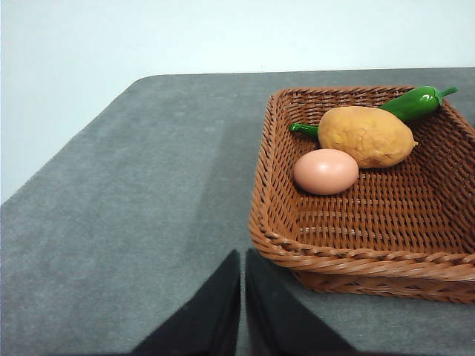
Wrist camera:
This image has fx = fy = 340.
Of the green pepper and the pale egg, the one sitting further away is the green pepper.
The true width of the pale egg is 0.06 meters.
Looking through the camera, the orange-tan lumpy fruit is about 0.32 meters away.
